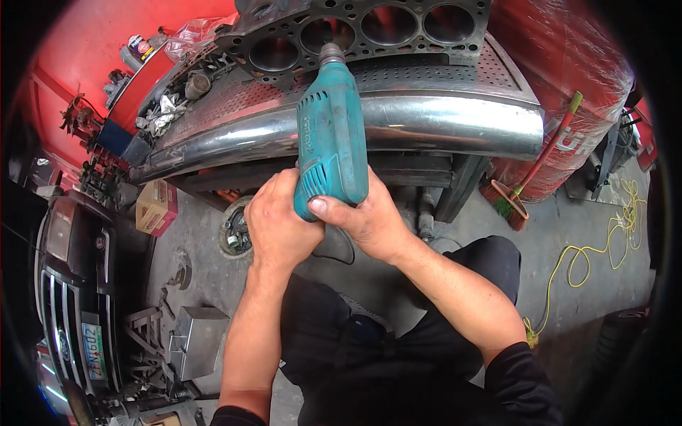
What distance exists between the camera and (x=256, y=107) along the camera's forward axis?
1.050 feet

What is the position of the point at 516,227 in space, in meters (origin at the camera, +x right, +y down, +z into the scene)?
(0.720, 0.027, 0.636)

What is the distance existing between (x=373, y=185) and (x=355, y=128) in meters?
0.06

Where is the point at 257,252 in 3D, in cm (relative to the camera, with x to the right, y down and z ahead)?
(-8.9, 3.8, 24.5)

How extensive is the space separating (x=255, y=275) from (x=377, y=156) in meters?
0.38

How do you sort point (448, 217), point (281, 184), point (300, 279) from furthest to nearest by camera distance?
point (448, 217) > point (300, 279) > point (281, 184)

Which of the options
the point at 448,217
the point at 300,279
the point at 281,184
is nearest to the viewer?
the point at 281,184

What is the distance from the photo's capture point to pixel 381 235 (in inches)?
8.53

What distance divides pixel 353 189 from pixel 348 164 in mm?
22

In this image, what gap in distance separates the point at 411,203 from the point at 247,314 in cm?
76.1

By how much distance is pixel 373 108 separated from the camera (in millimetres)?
262

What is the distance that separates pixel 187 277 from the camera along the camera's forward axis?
3.510ft

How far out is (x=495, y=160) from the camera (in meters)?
0.62

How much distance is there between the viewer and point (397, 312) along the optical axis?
2.385 feet

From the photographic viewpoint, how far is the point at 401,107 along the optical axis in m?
0.25

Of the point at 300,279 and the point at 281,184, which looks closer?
the point at 281,184

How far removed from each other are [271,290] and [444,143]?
0.976 feet

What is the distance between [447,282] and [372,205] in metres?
0.13

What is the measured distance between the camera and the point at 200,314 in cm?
79.2

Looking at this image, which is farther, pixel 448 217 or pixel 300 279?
pixel 448 217

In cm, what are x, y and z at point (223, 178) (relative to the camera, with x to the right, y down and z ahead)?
(-45.6, -17.4, 81.7)

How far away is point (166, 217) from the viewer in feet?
4.14
